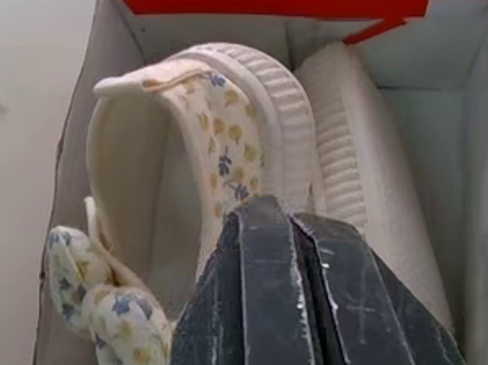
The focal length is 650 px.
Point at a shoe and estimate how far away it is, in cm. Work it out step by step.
Location: (366, 171)
Edge pixels: (327, 205), (412, 181)
Size in the image = sqrt((412 - 327)^2 + (205 - 181)^2) = 88 px
Actual size: about 2.9 cm
Distance from the camera = focal length * actual size / size in the image = 650 * 2.9 / 88 = 21.4 cm
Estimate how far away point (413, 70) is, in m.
0.25
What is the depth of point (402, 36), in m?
0.23
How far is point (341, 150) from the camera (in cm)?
21.0
